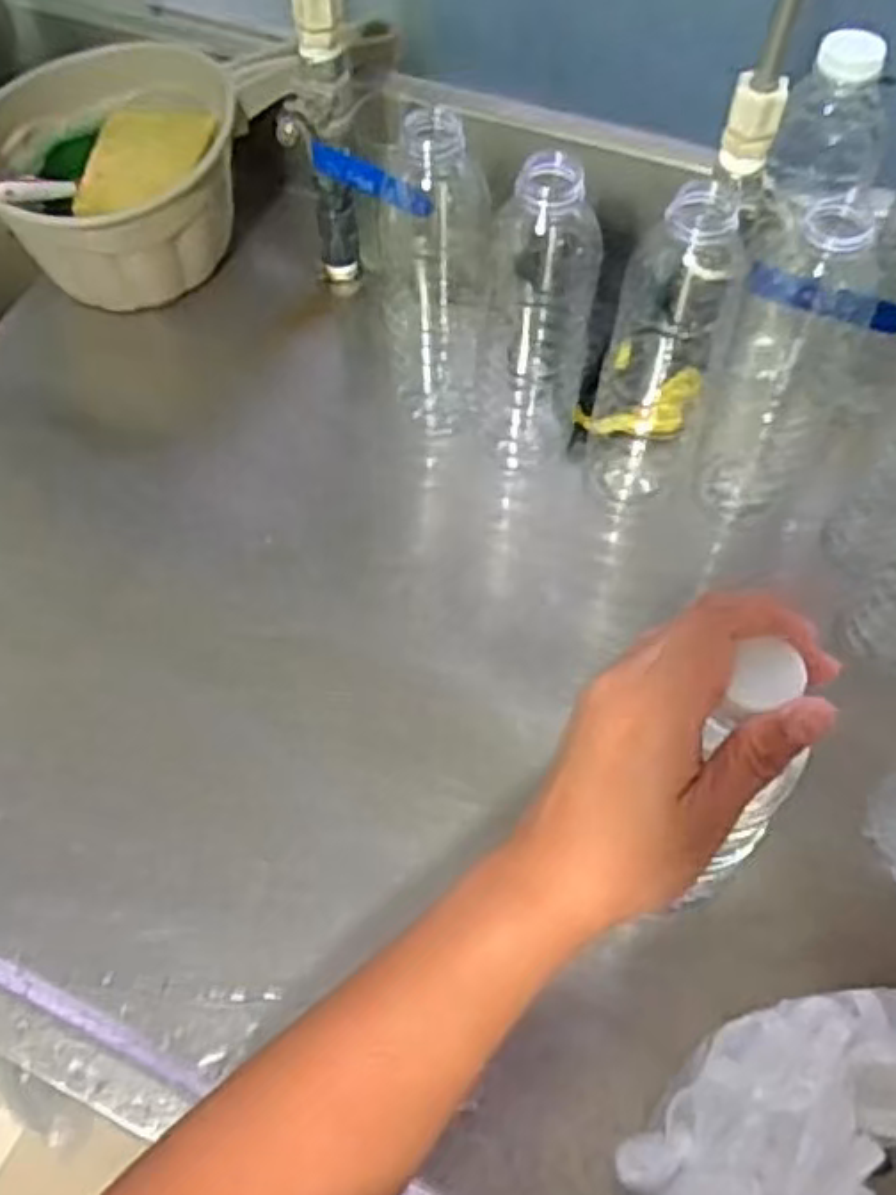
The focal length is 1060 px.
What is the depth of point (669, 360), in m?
0.543
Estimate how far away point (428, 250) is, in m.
0.584
